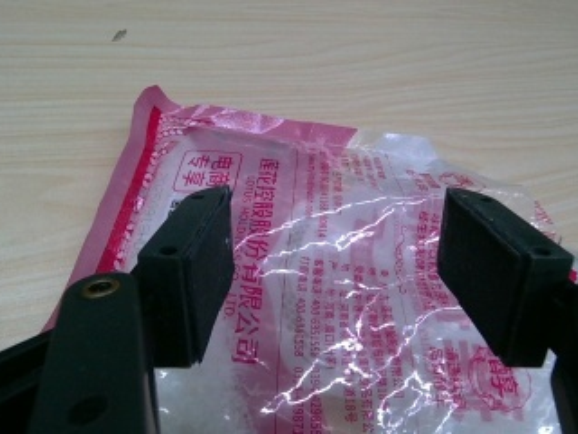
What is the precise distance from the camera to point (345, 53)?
0.28 meters

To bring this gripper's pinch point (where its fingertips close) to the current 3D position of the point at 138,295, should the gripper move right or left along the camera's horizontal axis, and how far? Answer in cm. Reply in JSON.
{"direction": "left", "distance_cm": 4.2}

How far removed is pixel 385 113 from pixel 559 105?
0.472ft

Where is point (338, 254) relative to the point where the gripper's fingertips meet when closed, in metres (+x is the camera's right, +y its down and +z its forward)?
(0.002, 0.012, 0.032)

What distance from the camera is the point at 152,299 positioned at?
74 mm

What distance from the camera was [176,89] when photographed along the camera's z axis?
22.8 cm

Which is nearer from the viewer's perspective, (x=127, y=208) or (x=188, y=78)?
(x=127, y=208)

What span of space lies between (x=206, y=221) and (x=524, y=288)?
2.56 inches

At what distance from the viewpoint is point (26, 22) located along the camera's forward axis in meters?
0.25

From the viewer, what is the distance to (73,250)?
0.521ft

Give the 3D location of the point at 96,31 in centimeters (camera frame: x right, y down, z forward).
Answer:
(-12.1, -11.7, 25.3)

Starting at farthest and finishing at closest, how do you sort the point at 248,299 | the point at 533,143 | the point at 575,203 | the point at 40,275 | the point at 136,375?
1. the point at 533,143
2. the point at 575,203
3. the point at 40,275
4. the point at 248,299
5. the point at 136,375

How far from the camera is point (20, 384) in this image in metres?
0.06

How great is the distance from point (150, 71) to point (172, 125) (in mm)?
74

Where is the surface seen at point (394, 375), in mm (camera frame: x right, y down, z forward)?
(34, 50, 123)

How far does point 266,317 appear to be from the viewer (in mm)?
128

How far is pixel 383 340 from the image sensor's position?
129 millimetres

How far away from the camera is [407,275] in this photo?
14.5cm

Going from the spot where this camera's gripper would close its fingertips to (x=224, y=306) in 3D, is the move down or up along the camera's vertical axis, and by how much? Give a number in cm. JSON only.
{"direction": "down", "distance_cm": 2.7}

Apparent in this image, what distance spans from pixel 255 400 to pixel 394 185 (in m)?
0.10

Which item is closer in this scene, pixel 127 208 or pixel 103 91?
pixel 127 208

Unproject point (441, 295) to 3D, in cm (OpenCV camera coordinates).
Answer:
(5.6, 2.9, 14.1)

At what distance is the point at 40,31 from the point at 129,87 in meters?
0.08

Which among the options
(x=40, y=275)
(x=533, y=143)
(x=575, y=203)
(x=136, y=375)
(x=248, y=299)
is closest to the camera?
(x=136, y=375)

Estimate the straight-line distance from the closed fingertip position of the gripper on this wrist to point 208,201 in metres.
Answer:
0.04

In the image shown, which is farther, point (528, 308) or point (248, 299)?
point (248, 299)

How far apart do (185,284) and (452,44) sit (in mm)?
322
